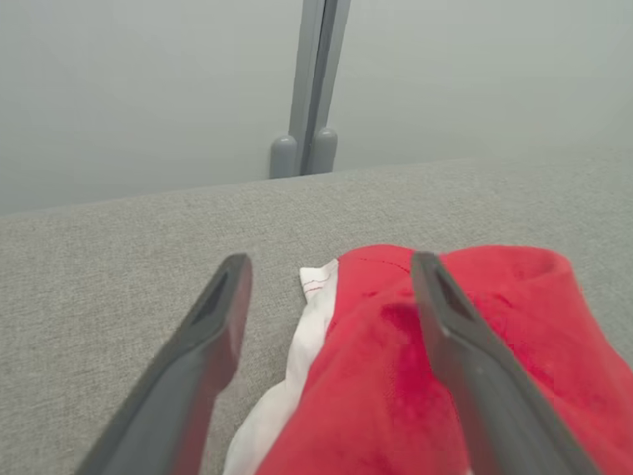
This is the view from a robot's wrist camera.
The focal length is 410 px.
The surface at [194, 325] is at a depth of 8.3cm.
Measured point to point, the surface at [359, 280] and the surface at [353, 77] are 47.5cm apart.
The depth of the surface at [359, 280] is 19.4cm.
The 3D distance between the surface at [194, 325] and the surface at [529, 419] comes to 6.2cm.
